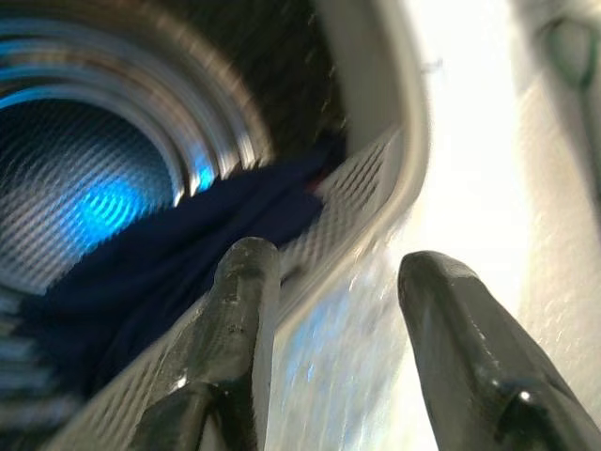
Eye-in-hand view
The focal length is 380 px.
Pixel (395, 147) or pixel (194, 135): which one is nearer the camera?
Pixel (395, 147), by the look of it.
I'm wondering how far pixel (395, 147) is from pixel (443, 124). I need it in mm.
38 mm or so.
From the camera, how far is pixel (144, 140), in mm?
The camera is 655 mm from pixel (144, 140).
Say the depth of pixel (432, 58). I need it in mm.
That's 253 mm.
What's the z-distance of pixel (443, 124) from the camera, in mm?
Estimated at 249 mm.
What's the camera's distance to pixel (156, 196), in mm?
Maybe 636 mm.
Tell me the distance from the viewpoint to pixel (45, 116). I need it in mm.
It's about 609 mm away.
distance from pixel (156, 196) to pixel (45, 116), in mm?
I get 213 mm.
